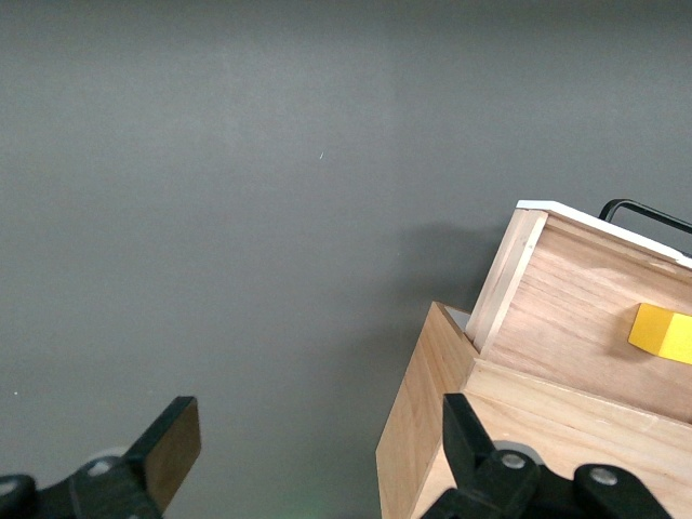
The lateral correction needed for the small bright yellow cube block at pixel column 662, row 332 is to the right.
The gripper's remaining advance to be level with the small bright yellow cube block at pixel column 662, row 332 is 261 millimetres.
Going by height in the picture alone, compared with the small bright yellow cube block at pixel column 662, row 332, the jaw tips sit lower.
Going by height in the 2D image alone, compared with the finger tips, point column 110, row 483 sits lower.
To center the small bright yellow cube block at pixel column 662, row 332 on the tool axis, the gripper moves 331 millimetres to the right and 31 millimetres down.
